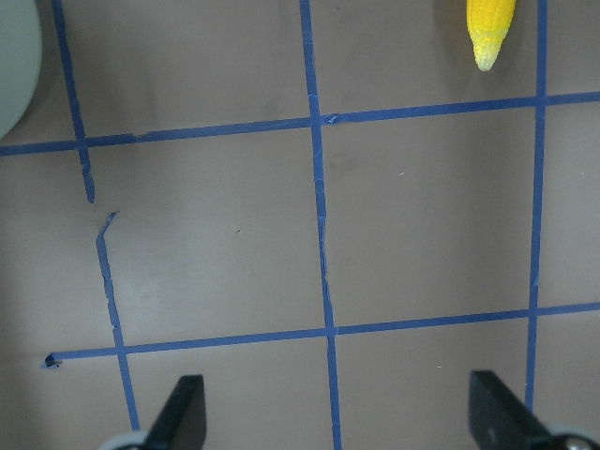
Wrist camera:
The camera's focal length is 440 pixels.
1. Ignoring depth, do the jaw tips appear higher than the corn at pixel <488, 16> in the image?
No.
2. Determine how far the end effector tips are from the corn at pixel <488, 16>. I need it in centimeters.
38.2 cm from the fingertips.
